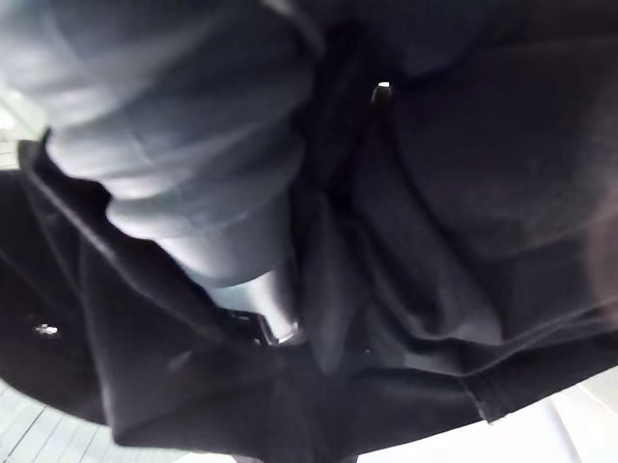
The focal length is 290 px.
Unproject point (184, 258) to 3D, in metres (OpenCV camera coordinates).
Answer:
(-0.025, 0.003, 0.061)

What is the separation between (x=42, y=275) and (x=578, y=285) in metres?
0.152

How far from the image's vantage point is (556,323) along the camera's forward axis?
8.5 centimetres

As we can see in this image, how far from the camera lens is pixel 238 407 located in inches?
3.98

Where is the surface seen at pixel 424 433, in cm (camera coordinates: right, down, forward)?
(4.9, 7.5, 11.4)

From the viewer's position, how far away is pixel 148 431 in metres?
0.097

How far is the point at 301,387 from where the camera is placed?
0.106 meters

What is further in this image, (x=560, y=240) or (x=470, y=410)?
(x=470, y=410)

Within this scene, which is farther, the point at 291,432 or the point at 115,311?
the point at 291,432

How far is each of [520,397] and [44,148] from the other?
17.0cm

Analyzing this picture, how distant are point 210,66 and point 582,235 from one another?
3.36 inches

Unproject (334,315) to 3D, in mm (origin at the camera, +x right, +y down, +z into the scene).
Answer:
(10, 21, 83)

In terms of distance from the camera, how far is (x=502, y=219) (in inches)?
2.61

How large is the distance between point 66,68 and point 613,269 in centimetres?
11.7

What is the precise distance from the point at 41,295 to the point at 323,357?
9.4 centimetres

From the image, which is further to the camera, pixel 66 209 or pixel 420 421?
pixel 420 421

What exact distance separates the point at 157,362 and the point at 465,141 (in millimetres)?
101

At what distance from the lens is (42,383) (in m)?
0.110

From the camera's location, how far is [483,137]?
6.0cm

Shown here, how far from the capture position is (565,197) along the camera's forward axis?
6.1 cm

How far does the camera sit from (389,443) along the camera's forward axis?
112mm
